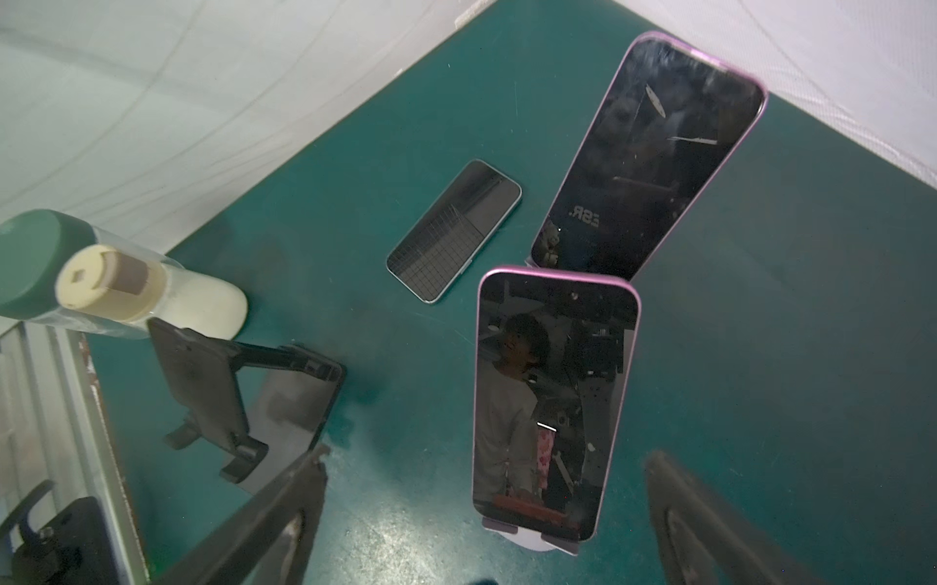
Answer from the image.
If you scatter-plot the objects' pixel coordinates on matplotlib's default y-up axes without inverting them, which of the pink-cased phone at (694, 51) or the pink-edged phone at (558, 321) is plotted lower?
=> The pink-cased phone.
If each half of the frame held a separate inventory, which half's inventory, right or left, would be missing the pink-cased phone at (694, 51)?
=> Left.
